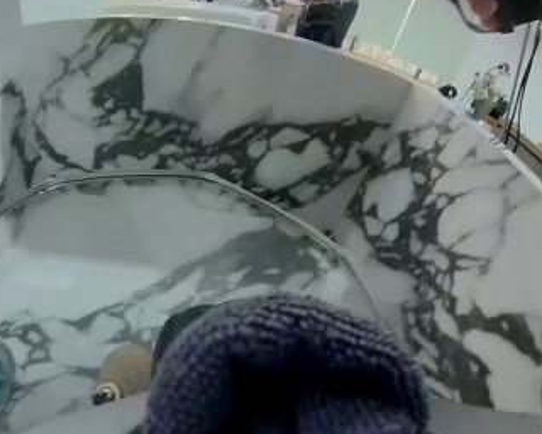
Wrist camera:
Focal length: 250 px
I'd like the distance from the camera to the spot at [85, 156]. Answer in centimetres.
21.2
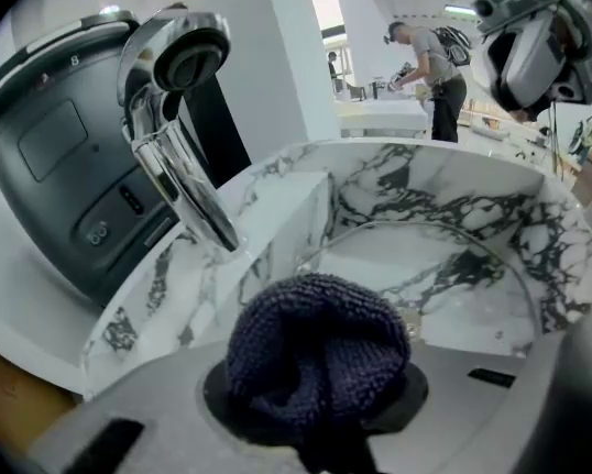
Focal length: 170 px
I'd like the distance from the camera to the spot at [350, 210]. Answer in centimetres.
30.7
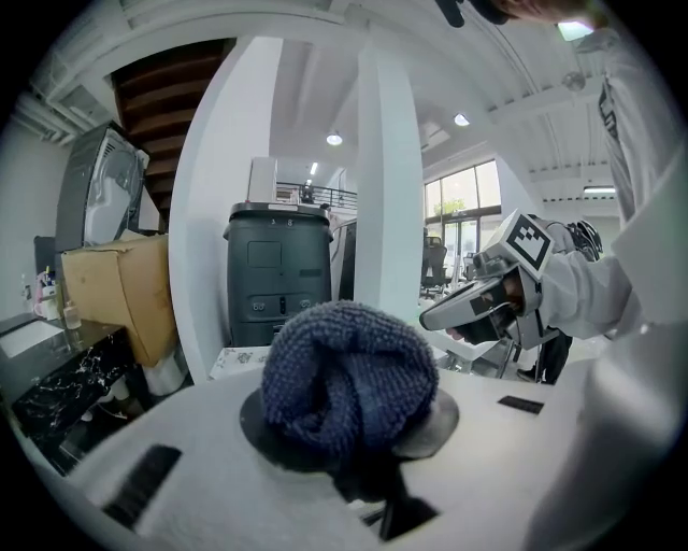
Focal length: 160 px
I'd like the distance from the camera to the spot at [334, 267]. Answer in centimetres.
131.7
